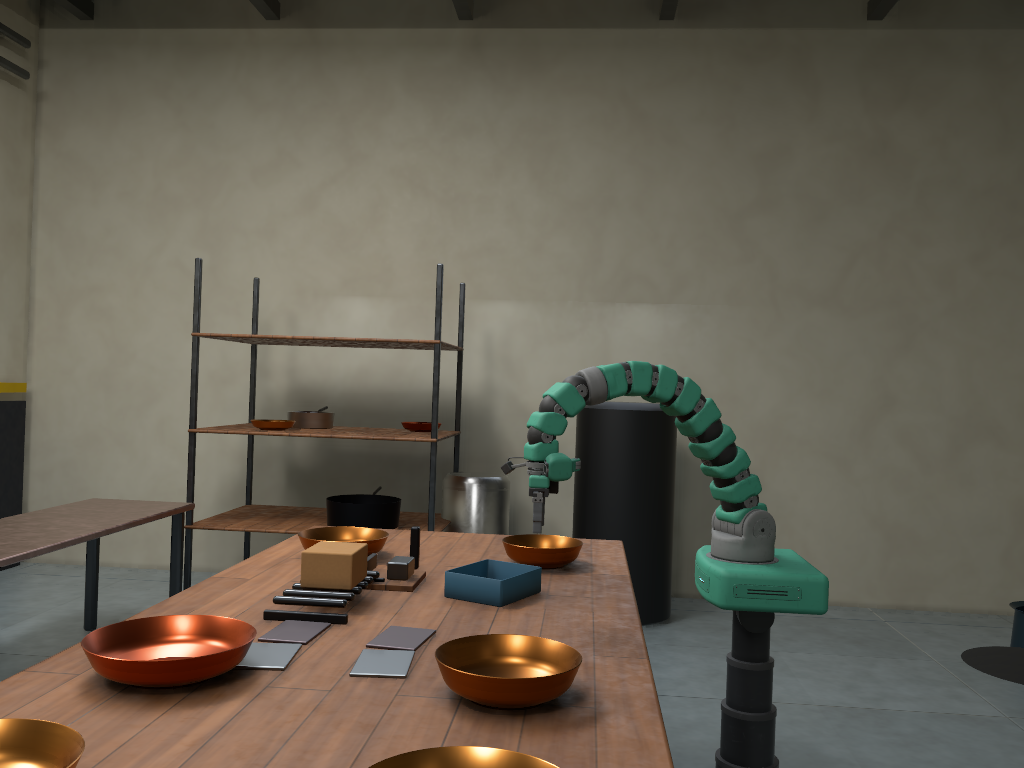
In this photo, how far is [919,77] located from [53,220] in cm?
625.6

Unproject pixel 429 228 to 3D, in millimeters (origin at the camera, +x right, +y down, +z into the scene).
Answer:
(-588, -1109, 6398)

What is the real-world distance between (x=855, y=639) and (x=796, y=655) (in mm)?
597

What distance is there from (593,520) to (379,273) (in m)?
2.372

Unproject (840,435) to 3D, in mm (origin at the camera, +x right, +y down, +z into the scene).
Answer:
(2252, 353, 6149)

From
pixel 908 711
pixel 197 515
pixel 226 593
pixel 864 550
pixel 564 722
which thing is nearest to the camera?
pixel 564 722

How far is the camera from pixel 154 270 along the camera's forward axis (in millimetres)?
6569

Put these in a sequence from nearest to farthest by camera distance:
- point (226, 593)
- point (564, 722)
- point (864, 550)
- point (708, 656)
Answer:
point (564, 722), point (226, 593), point (708, 656), point (864, 550)

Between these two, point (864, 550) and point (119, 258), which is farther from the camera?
point (119, 258)

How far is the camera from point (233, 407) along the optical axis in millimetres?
6512

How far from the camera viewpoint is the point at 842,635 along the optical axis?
17.695 ft

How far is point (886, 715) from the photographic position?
405.3 cm

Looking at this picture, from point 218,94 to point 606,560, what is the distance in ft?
16.708

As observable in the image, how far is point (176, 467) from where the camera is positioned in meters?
6.546

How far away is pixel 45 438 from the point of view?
6632mm

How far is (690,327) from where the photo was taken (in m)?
6.239

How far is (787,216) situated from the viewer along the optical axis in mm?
6187

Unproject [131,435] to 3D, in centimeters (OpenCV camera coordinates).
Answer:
(-279.0, 37.8, 657.6)

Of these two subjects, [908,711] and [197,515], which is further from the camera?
[197,515]

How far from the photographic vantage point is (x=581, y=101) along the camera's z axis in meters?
6.312

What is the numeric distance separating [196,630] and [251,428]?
367.7cm

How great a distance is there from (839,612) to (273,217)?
479.3cm

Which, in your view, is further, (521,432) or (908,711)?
(521,432)
